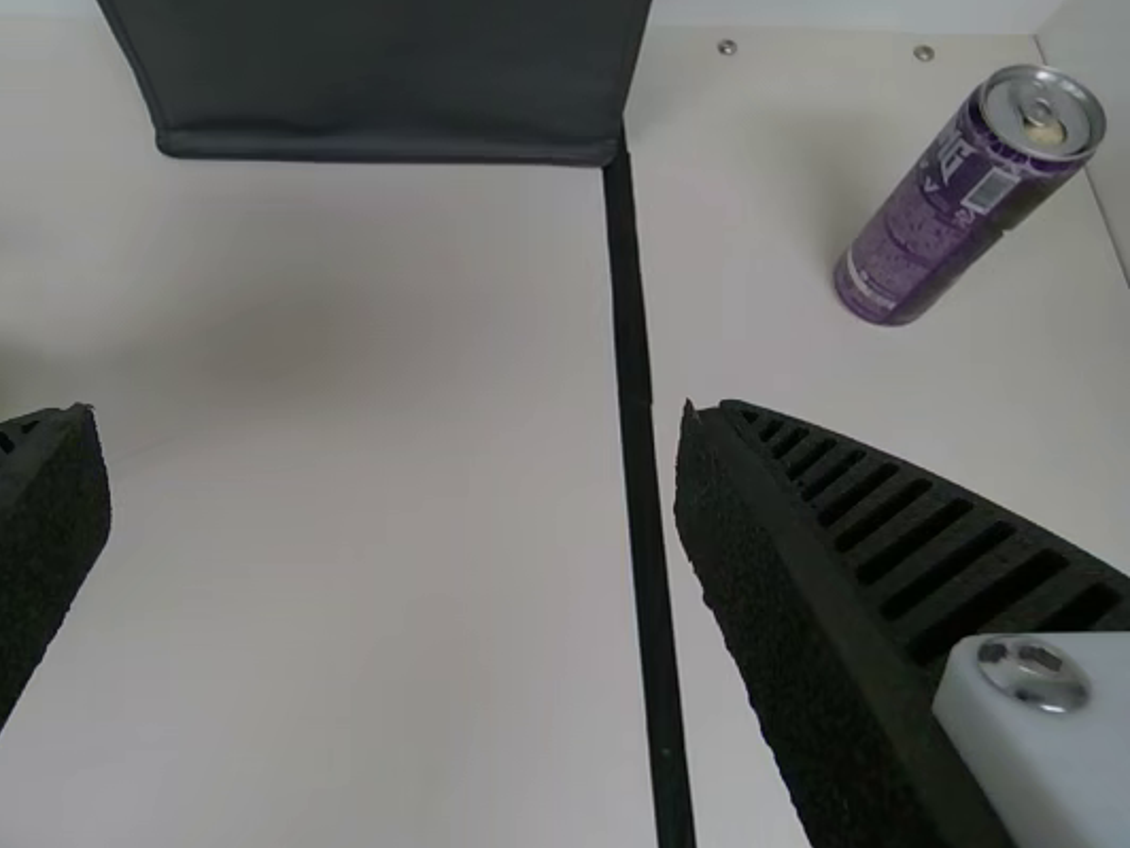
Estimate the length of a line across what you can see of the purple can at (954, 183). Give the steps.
True span ~ 5.5 cm
Edge pixels: (925, 151), (1002, 235)
Span in the image = sqrt((1002 - 925)**2 + (235 - 151)**2) = 114 px
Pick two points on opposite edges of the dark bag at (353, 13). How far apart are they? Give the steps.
True span ~ 29.0 cm
Edge pixels: (107, 13), (646, 13)
Span in the image = 646 - 107 = 539 px
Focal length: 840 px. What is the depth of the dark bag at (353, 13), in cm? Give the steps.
Depth = focal length * true span / span in the image = 840 * 29.0 / 539 = 45.2 cm
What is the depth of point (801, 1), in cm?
58.1
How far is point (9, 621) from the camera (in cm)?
8.8
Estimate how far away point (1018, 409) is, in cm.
47.4
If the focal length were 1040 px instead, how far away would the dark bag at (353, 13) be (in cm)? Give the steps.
Depth = focal length * true span / span in the image = 1040 * 29.0 / 539 = 56.0 cm
